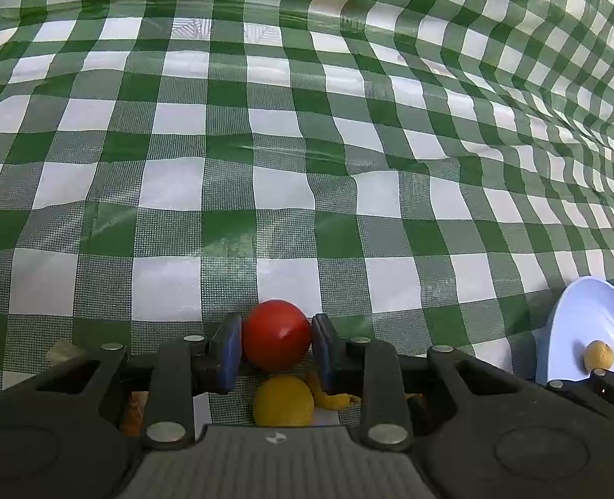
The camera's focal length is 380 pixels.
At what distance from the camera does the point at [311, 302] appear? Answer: The depth is 7.4in.
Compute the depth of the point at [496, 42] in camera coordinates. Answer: 13.9in from the camera.
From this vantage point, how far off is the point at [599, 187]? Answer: It's 14.6in away.
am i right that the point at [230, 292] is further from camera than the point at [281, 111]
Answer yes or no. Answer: No.
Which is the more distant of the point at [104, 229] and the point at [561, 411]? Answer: I think the point at [104, 229].
